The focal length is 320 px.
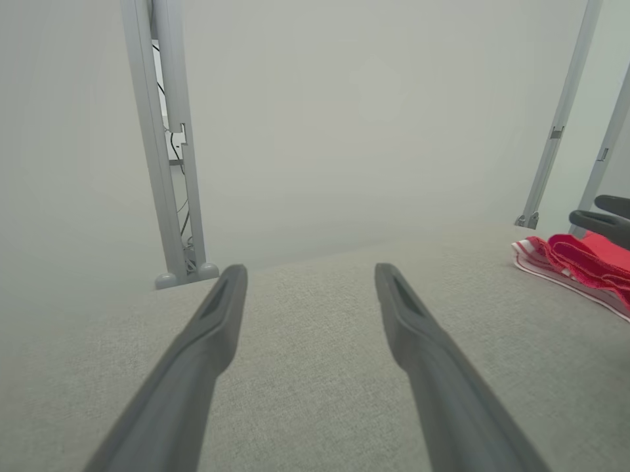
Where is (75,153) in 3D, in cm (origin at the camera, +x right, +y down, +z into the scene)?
(-34.3, -11.8, 45.9)

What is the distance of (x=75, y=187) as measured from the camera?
473 millimetres

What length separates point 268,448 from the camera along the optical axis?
0.543ft

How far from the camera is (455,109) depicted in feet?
2.391

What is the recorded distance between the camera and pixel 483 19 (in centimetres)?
66.9

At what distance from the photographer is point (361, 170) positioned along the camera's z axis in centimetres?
68.8

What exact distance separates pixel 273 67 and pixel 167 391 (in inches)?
22.65

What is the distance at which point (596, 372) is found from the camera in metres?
0.222

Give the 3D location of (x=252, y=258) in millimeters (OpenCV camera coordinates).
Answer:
(-127, 47, 663)

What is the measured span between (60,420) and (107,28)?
0.475 meters

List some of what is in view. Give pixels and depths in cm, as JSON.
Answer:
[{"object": "pale wall", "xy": [355, 99], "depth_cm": 62.3}, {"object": "grey metal post", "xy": [169, 163], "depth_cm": 53.2}]

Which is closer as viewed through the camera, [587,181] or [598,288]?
[598,288]

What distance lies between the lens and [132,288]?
1.857ft

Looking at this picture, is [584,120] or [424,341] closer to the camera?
[424,341]

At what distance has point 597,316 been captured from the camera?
0.938ft

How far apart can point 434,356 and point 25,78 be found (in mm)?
568

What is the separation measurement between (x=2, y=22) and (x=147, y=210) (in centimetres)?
28.5

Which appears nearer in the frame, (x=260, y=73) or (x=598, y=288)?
(x=598, y=288)
